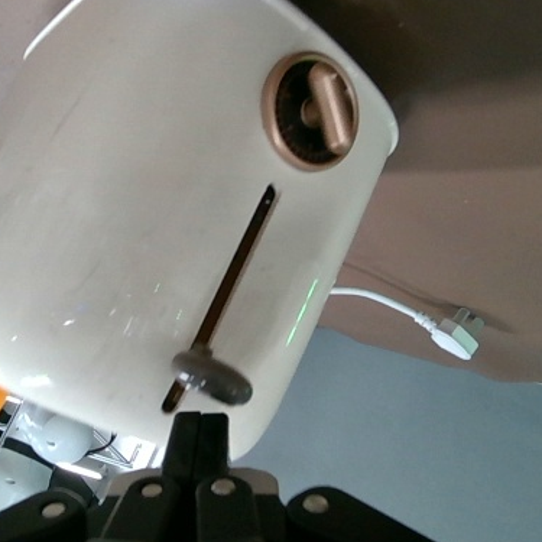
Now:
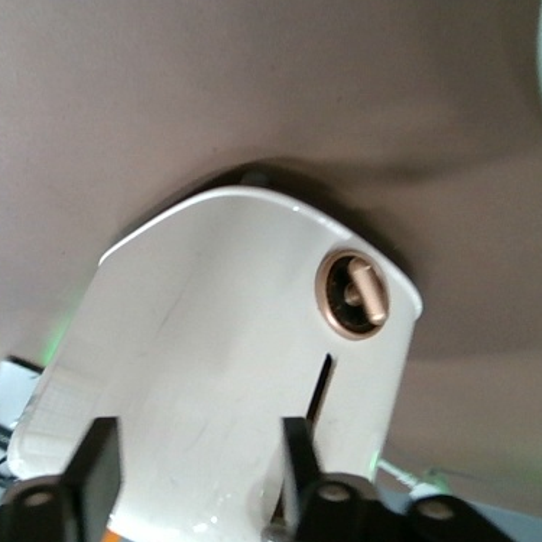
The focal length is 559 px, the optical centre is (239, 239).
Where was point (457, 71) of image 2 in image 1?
out of view
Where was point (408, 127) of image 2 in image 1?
out of view
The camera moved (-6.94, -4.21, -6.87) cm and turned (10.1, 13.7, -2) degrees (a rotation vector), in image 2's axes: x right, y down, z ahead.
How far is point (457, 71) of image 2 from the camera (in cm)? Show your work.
Same point in image 1: out of view, so can't triangulate
Depth ≈ 18.1 cm
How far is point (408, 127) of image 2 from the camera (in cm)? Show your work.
Same point in image 1: out of view, so can't triangulate
Depth ≈ 20.9 cm
